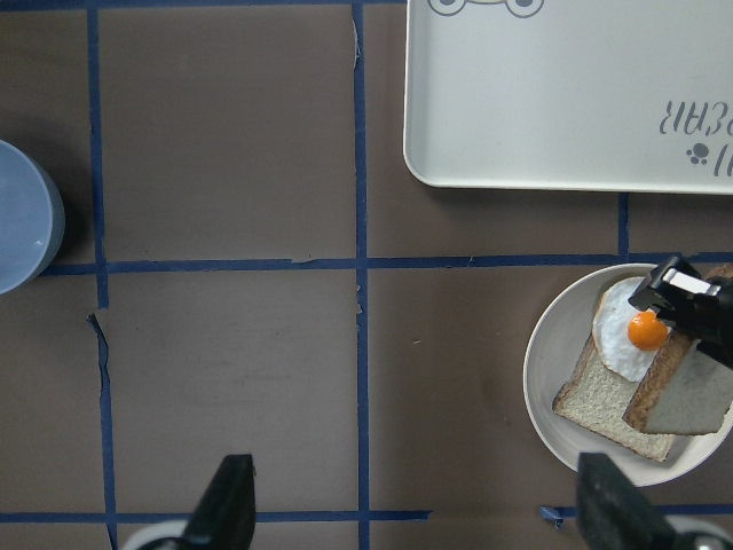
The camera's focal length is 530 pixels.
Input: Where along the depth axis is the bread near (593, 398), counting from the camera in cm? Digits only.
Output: 47.7
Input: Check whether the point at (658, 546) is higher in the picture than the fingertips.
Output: No.
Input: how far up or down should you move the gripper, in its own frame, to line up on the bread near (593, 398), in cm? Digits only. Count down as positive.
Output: 8.5
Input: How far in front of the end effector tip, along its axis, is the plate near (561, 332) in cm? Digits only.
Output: 32.6
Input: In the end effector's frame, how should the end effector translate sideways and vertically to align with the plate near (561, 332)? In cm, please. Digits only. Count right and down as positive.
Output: 16.4, 2.9
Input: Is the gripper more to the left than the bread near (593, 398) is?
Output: Yes.
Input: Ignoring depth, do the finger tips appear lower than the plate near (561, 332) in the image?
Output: Yes.
